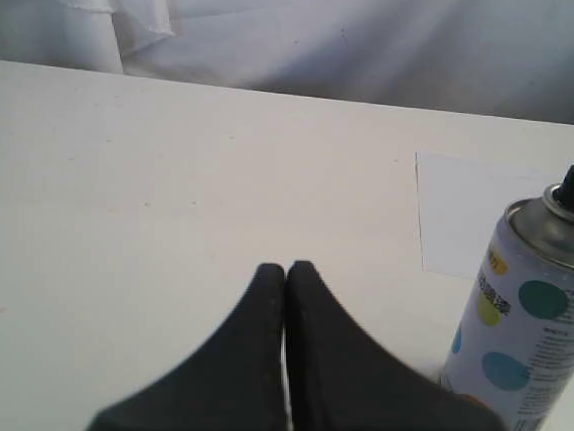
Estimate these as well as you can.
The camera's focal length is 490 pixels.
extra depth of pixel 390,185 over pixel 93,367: 191mm
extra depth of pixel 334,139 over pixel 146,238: 167mm
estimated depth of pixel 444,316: 368mm
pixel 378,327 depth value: 355mm
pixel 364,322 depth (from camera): 357mm
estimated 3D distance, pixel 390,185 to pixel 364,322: 189mm
